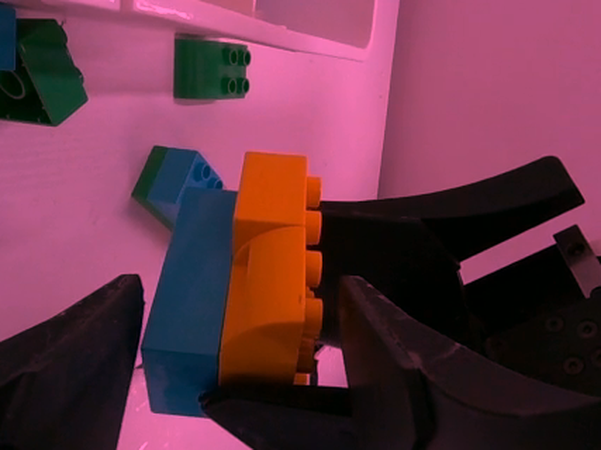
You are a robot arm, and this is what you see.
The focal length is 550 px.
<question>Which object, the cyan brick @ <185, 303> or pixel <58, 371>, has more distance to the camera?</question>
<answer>The cyan brick @ <185, 303>.</answer>
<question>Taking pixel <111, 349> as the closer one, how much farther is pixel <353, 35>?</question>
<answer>0.180 m.</answer>
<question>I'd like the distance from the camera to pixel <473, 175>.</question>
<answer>0.741 m.</answer>
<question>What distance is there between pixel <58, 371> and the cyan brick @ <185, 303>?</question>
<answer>0.056 m.</answer>
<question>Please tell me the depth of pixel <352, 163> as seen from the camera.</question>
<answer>0.625 m.</answer>
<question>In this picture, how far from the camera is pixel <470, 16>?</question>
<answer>0.703 m.</answer>
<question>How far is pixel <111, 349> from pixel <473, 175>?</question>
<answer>0.687 m.</answer>
